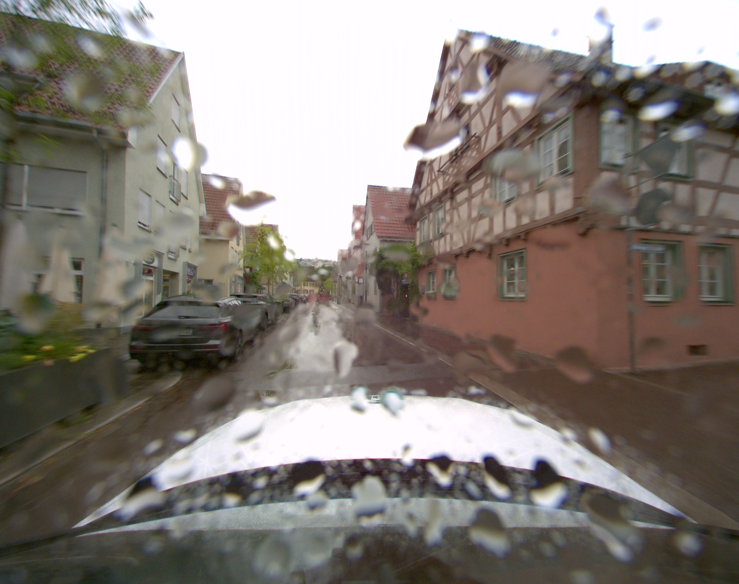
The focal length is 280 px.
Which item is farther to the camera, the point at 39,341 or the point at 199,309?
the point at 199,309

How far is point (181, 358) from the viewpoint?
5160 mm

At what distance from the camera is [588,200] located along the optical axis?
5.41 meters

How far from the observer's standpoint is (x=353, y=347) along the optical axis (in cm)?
772

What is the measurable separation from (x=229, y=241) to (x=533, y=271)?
21.5m

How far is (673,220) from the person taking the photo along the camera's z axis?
584cm

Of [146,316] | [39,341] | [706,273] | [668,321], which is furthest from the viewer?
[706,273]

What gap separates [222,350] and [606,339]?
7.43m

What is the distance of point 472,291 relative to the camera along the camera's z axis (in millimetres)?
9224

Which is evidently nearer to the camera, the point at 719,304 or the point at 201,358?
the point at 201,358

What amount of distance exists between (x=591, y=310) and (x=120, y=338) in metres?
8.73

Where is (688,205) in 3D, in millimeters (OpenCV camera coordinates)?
(6816, -1812, 6000)

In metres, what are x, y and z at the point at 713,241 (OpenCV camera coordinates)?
(7.29, -1.04, 5.95)

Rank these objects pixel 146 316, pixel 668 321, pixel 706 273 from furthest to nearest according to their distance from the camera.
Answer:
pixel 706 273
pixel 668 321
pixel 146 316

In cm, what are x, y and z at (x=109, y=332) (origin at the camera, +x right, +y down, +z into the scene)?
(-425, 67, 443)

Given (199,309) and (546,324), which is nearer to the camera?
(199,309)

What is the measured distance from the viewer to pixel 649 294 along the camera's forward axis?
5749 mm

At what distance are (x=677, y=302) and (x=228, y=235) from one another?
23.5 meters

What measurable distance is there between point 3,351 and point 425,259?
1170cm

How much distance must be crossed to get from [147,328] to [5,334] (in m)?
2.17

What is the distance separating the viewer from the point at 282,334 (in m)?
10.2

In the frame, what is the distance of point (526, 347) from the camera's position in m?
6.92

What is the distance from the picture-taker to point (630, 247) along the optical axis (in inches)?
194
